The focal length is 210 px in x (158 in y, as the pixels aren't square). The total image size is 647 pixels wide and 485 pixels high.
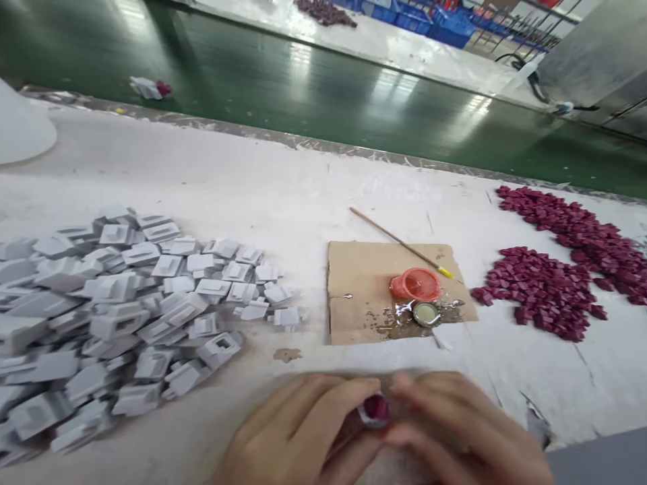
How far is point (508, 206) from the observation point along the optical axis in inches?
11.44

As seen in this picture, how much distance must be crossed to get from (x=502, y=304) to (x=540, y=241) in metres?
0.166

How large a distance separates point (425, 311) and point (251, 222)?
0.205m

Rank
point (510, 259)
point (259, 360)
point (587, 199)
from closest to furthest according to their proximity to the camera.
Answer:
point (259, 360) < point (510, 259) < point (587, 199)

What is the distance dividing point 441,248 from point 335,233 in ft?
0.414

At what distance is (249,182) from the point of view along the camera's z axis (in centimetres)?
23.9

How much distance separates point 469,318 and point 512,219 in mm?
227

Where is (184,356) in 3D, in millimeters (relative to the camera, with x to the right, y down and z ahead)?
(-95, 105, 155)

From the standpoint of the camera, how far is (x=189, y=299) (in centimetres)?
15.0

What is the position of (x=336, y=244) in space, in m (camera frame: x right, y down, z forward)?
(0.015, 0.002, 0.217)

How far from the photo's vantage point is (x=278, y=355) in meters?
0.166

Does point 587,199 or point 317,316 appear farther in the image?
point 587,199

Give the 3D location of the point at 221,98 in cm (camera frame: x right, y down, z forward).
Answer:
(-14.3, -27.0, 31.3)

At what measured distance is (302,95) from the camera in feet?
9.863

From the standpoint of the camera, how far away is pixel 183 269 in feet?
0.576

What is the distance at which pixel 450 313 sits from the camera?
19.6 cm

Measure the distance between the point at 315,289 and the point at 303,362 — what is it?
2.89 inches

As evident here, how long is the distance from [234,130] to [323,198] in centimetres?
16.2

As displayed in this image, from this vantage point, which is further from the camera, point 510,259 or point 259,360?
point 510,259

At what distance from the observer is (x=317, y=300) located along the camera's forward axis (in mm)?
191

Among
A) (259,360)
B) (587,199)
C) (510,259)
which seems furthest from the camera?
(587,199)

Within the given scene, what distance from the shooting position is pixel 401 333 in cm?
18.2
